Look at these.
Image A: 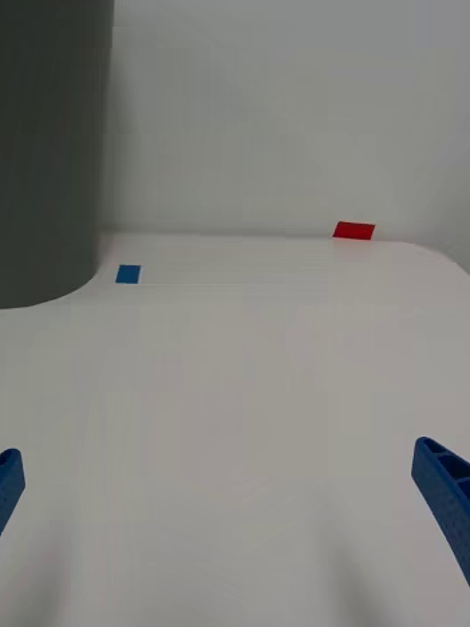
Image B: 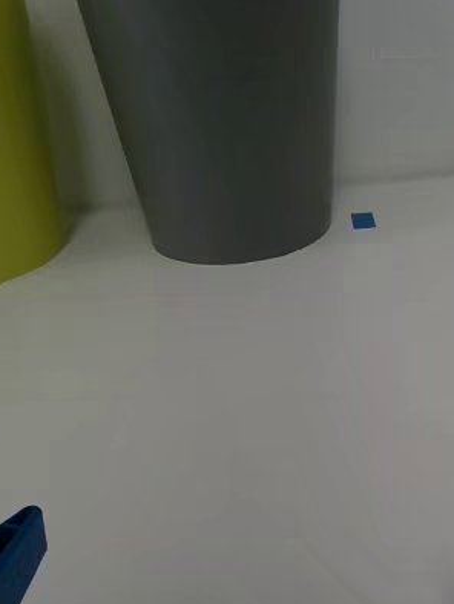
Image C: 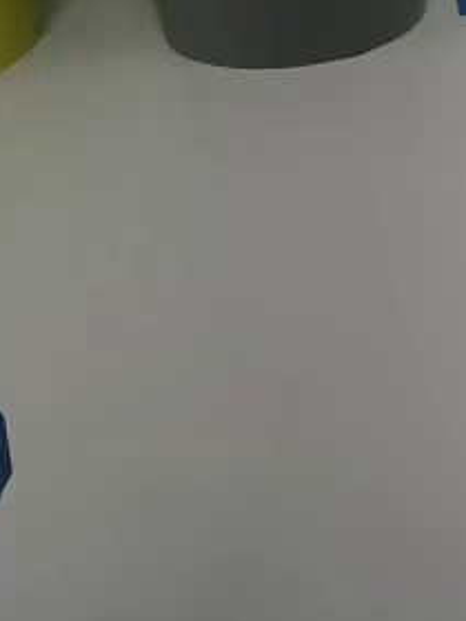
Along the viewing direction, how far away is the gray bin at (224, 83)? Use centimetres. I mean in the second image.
40.2 cm.
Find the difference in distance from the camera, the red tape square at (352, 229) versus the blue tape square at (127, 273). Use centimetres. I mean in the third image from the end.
13.2 cm.
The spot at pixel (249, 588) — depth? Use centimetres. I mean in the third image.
21.7 cm.
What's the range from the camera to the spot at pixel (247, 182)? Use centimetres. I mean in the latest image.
36.0 cm.
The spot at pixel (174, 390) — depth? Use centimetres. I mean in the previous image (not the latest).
32.9 cm.
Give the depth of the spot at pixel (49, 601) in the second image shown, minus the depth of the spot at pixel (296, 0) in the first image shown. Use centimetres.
-24.6 cm.
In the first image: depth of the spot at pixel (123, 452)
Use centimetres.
27.1 cm.
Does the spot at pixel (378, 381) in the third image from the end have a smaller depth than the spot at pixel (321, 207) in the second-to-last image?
Yes.
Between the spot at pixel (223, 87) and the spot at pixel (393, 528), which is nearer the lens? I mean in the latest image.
The spot at pixel (393, 528).
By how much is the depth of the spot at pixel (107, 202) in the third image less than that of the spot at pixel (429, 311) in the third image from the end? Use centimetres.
8.2 cm.
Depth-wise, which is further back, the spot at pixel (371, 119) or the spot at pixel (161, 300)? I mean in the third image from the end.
The spot at pixel (371, 119).
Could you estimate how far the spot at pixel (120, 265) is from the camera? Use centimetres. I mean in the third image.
32.9 cm.
